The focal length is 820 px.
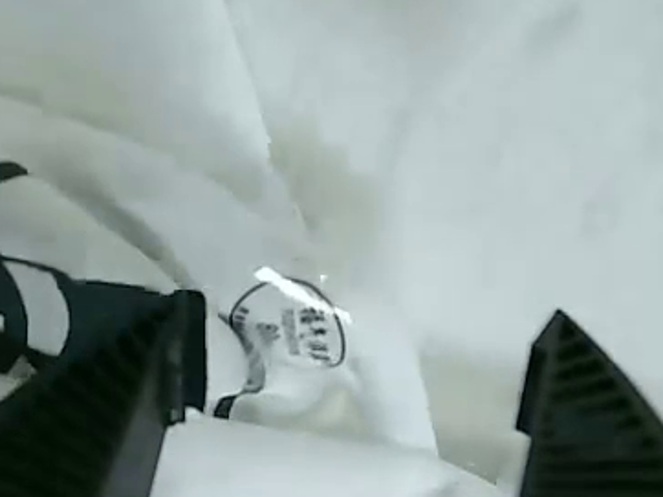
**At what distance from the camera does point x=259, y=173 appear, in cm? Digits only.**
16.0

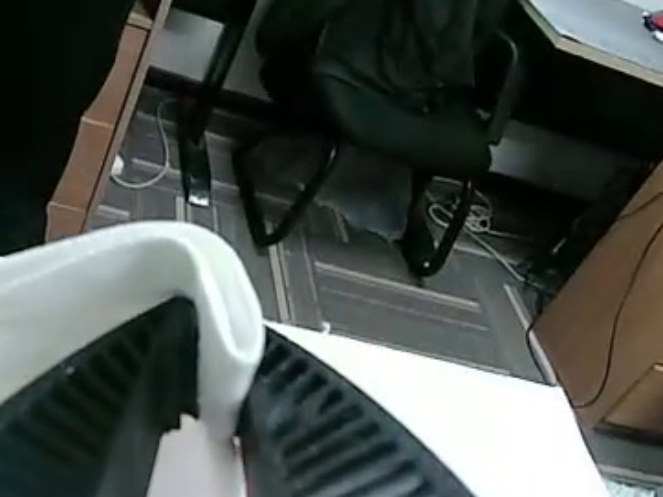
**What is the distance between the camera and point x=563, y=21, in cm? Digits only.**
196.6

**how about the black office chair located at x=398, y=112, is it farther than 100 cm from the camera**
Yes

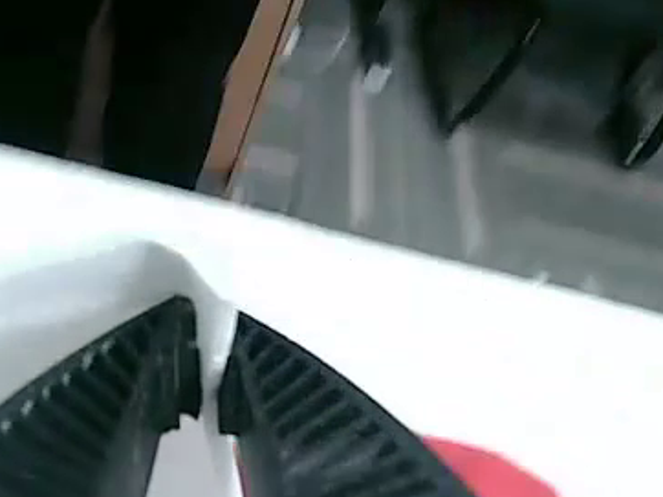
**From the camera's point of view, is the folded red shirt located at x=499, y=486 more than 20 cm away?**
Yes

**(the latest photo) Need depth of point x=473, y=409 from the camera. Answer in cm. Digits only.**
48.9

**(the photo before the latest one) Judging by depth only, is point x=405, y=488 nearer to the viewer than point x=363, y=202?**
Yes

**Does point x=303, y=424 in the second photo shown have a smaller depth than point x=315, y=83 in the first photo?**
Yes

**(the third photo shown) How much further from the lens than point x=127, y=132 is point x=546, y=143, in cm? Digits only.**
81.1

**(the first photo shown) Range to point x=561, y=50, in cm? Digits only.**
15.1

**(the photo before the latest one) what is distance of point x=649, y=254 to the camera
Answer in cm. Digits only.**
195.0

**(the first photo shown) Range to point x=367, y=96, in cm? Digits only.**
15.4

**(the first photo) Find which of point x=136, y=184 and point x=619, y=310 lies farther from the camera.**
point x=619, y=310

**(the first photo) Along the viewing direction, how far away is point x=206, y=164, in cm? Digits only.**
15.6

